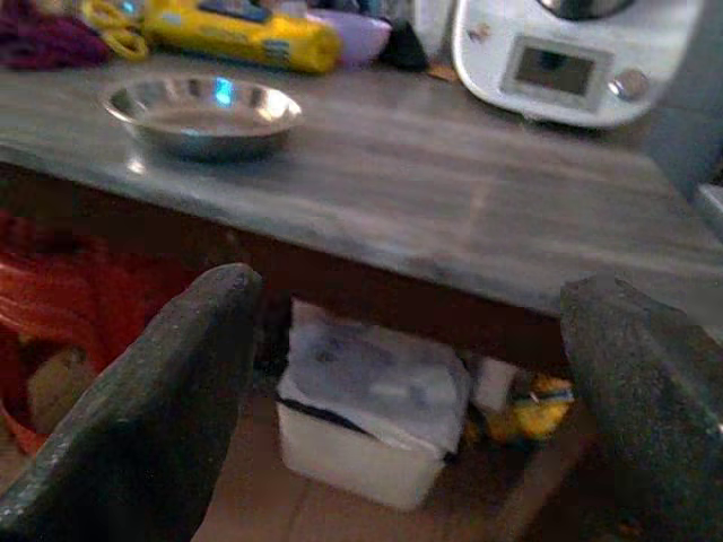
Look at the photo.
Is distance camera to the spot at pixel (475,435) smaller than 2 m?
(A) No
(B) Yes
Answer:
B
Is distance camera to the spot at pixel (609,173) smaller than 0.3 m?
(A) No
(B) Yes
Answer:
A
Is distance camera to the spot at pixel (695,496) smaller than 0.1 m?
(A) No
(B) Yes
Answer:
B
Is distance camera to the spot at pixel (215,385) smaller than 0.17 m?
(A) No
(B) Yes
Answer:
B
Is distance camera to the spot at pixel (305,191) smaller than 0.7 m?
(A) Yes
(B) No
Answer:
A
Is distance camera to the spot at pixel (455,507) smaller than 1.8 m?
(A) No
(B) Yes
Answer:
B
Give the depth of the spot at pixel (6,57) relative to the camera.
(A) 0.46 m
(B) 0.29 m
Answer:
A
